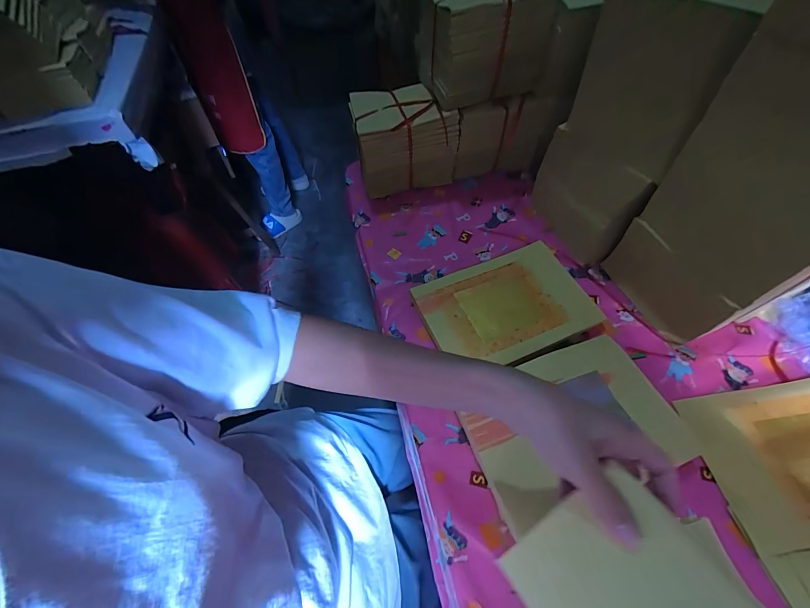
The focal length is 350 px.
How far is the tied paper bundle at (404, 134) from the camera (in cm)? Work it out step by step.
Edge pixels: (403, 87), (403, 191)
Real size: about 18.5 cm
Apparent size = 191 - 87 = 104 px
Depth = focal length * real size / apparent size = 350 * 18.5 / 104 = 62.3 cm
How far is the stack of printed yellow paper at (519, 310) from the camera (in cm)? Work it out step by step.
Edge pixels: (433, 341), (579, 286)
Real size: about 22.5 cm
Apparent size = sqrt((579 - 433)^2 + (341 - 286)^2) = 156 px
Depth = focal length * real size / apparent size = 350 * 22.5 / 156 = 50.5 cm
